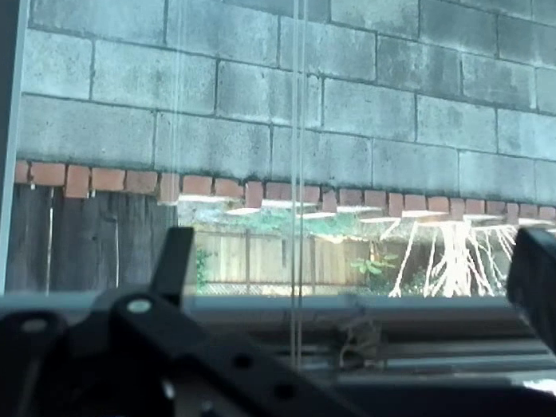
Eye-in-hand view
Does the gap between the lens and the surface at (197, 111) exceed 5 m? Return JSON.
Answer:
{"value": false}
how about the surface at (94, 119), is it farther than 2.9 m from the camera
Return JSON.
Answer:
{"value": false}
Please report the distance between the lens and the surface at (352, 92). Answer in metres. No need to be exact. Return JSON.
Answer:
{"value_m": 2.1}
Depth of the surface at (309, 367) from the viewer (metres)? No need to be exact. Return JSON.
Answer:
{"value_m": 0.3}
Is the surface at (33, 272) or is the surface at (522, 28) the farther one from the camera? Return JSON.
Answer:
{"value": "surface at (522, 28)"}
